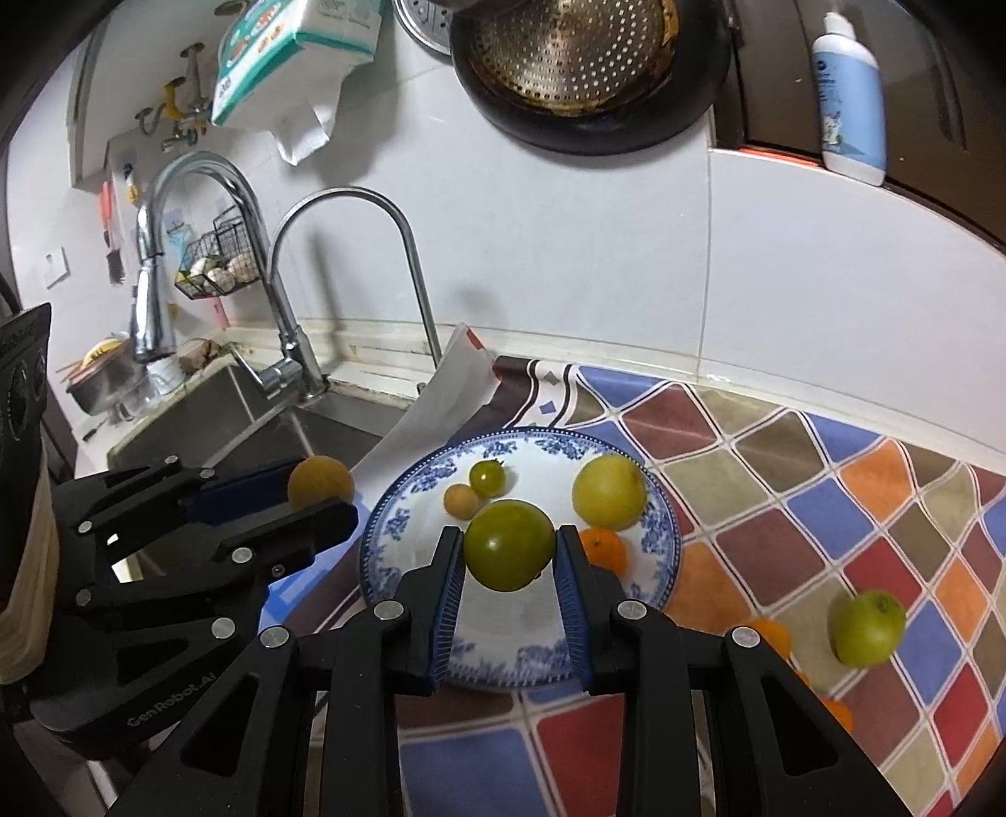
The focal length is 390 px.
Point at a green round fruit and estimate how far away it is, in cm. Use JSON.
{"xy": [509, 544], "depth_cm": 10.8}
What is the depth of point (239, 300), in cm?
71.9
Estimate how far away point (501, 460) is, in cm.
32.2
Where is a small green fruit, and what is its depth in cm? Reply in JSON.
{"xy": [486, 478], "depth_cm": 28.7}
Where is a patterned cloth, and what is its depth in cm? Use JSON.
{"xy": [817, 503], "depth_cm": 23.7}
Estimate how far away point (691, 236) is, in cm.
25.6
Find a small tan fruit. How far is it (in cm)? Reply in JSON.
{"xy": [461, 501], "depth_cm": 27.3}
